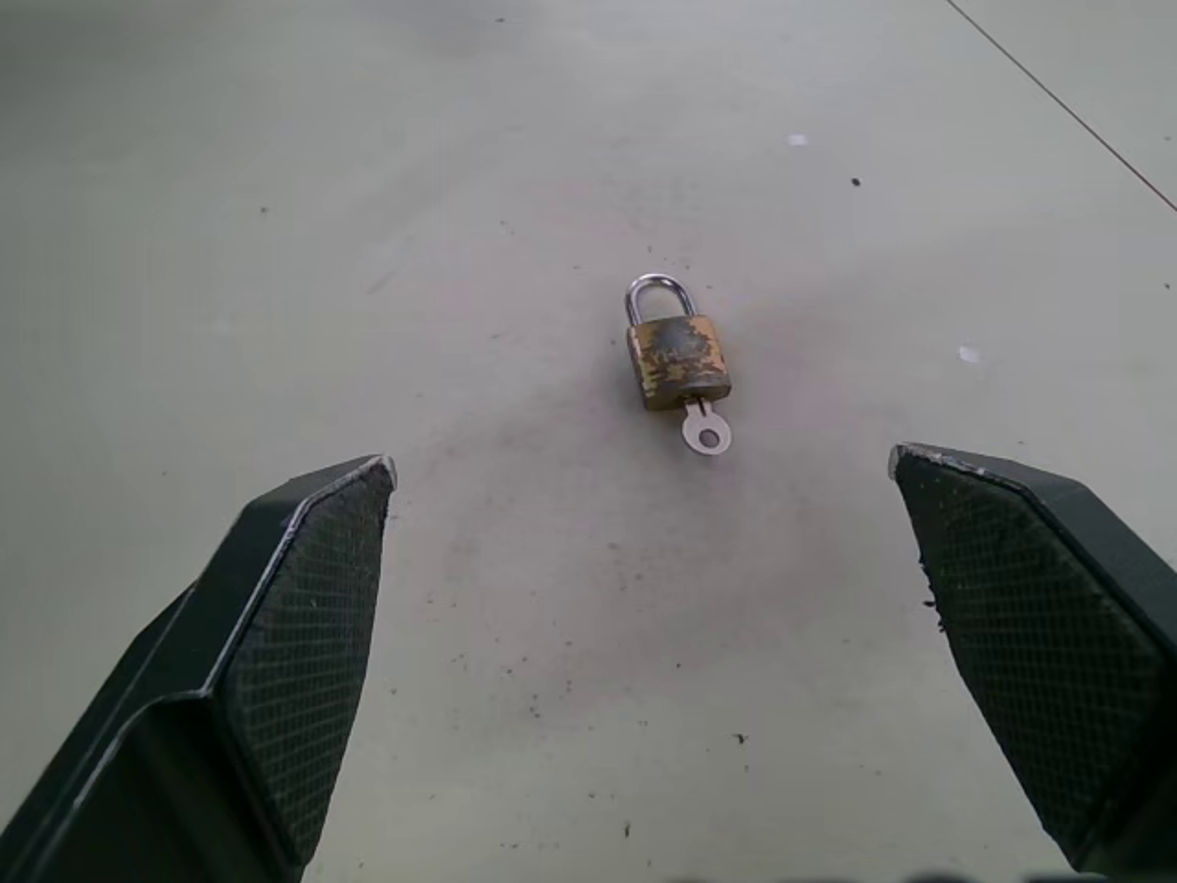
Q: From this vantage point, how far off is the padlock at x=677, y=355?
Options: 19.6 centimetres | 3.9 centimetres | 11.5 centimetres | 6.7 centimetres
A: 19.6 centimetres
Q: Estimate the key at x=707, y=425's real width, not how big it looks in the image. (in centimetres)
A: 1.2 centimetres
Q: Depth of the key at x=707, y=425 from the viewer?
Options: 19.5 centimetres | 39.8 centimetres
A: 19.5 centimetres
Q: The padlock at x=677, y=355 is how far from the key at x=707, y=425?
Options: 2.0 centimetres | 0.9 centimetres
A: 2.0 centimetres
